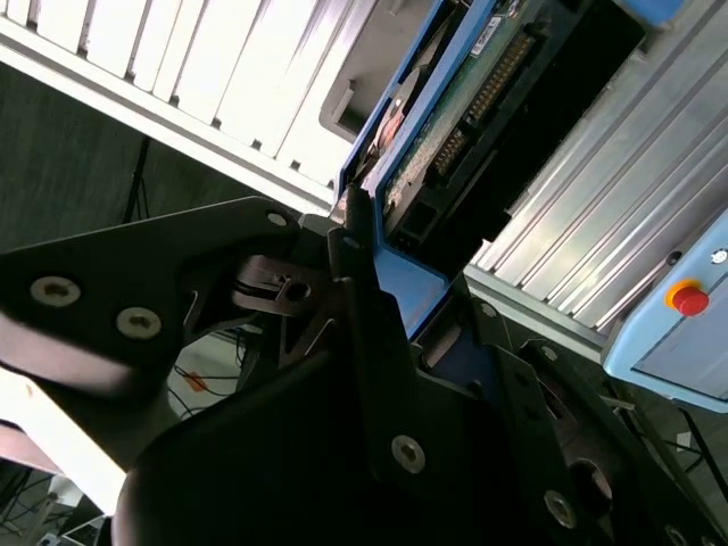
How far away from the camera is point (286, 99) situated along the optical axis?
398mm

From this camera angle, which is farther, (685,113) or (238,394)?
(685,113)

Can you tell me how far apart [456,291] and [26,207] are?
1.61 meters

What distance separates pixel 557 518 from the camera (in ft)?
0.23

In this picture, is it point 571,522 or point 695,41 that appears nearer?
point 571,522

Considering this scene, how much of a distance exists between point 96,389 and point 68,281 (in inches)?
0.69

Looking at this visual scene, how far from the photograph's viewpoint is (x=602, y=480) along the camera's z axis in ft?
0.32

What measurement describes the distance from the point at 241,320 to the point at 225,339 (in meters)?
1.38

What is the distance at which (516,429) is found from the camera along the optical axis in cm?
8.2

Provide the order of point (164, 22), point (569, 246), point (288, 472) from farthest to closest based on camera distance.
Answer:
point (569, 246) > point (164, 22) > point (288, 472)

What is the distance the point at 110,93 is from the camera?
394mm

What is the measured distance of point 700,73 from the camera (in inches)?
15.33

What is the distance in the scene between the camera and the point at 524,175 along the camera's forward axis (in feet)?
0.39

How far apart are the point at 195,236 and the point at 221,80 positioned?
0.35 metres

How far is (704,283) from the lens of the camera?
17.92 inches

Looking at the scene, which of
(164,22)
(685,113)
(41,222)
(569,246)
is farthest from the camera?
(41,222)

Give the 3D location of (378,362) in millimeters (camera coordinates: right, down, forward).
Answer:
(3, 16, 79)

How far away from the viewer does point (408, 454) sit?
2.65 inches

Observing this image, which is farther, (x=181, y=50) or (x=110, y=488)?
(x=181, y=50)

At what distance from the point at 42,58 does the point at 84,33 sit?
0.152 feet

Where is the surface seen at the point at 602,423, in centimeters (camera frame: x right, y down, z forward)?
(5.5, 3.5, 10.2)

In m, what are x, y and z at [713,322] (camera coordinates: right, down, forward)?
(0.385, 0.057, 0.489)

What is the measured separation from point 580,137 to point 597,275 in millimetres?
164
